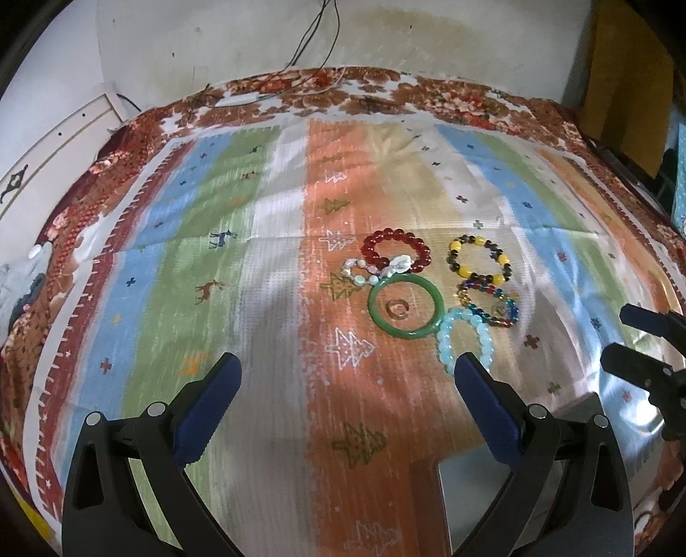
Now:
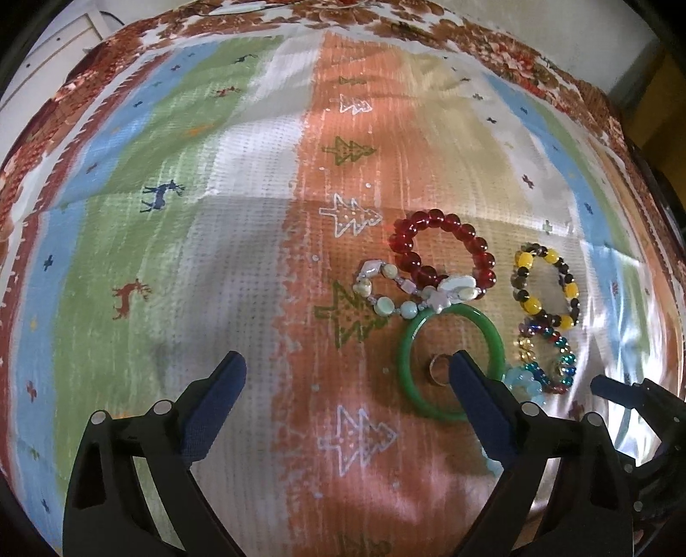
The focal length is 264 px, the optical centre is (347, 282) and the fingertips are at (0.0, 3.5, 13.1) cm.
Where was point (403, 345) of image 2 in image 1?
[372, 298]
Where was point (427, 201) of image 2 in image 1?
[383, 225]
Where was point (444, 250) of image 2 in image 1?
[396, 250]
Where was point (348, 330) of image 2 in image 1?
[339, 293]
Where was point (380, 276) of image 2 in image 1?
[356, 266]
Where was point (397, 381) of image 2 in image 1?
[371, 317]
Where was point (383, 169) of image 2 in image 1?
[355, 212]
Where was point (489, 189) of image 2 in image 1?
[426, 210]
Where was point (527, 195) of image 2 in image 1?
[459, 208]
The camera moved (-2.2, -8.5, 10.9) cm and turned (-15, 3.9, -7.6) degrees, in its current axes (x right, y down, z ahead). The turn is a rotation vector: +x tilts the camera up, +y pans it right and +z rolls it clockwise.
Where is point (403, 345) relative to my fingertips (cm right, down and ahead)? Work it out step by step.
Same point in image 1: (372, 298)
Lens distortion: small
With the camera's turn undone = (372, 298) rotated by (15, -3.9, 7.6) degrees = (356, 230)
Disparity in y = 230 - 345 = -115 px
Pixels from centre = 230 - 282 = -52 px
Depth = (focal length · move down - pixels from centre · move ahead) / disparity = (264 · (-8.5) - (-52) · 10.9) / (-115) = (-2244 - (-566.8)) / (-115) = -1677.2 / (-115) = 14.6 cm
Right of the camera ≈ 3.2 cm
Down from the camera ≈ 3.6 cm
Offset = (right, down, depth) - fingertips = (3.2, 3.6, 14.6) - (0.0, 3.5, 13.1) = (3.2, 0.1, 1.5) cm
Between the fingers? maybe
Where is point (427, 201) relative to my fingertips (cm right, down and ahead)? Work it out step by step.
Same point in image 1: (383, 225)
Lens distortion: too large to triangulate
Depth by eye ≈ 18.5 cm
Right of the camera ≈ 6.0 cm
Down from the camera ≈ -6.1 cm
Offset = (right, down, depth) - fingertips = (6.0, -6.1, 18.5) - (0.0, 3.5, 13.1) = (6.0, -9.6, 5.4) cm
Between the fingers? no
